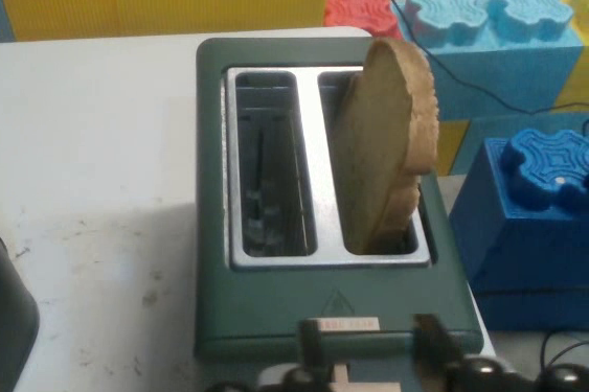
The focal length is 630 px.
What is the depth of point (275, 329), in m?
0.269
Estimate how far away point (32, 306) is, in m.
0.433
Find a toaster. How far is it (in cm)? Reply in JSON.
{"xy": [232, 309], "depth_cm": 27.4}
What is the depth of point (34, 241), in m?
0.486
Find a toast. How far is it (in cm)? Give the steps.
Position in the image: (390, 131)
Edge pixels: (384, 38), (384, 247)
Size in pixels = 247 - 38 = 209 px
Real size ≈ 10.5 cm
Depth = focal length × real size / size in pixels = 630 × 10.5 / 209 = 31.7 cm
